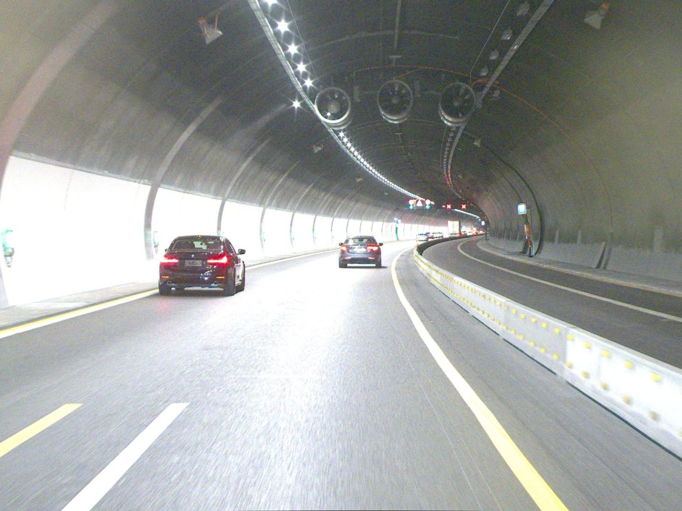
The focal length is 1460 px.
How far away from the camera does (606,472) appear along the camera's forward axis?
371 inches

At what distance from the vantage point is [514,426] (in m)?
11.6

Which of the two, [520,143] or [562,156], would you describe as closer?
[562,156]

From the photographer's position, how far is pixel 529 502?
8.26m

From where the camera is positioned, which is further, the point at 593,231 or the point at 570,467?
the point at 593,231

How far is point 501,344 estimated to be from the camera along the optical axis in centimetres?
2015

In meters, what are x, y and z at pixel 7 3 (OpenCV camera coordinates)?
(-5.17, -3.88, 22.60)

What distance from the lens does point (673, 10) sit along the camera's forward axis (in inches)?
1273

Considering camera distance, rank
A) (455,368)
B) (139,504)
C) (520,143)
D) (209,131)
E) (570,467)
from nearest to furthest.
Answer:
(139,504) → (570,467) → (455,368) → (209,131) → (520,143)

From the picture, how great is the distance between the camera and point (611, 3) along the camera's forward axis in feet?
114

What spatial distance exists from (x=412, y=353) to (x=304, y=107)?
150 ft

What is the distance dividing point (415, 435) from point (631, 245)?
46104 millimetres

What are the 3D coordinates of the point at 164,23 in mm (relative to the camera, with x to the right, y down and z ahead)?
(-3858, -5027, 31865)

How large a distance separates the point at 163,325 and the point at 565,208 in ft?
190

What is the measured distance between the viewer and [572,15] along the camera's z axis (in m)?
38.7

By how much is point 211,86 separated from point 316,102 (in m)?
18.4

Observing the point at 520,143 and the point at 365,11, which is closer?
the point at 365,11

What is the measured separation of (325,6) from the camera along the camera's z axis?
40394 millimetres

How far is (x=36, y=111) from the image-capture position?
93.6ft

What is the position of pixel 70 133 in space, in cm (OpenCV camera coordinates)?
(-594, -266, 3208)

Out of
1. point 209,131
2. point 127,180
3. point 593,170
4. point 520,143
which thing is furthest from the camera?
point 520,143

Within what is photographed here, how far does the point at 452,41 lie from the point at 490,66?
15.6 feet

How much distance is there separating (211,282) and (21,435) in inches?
911
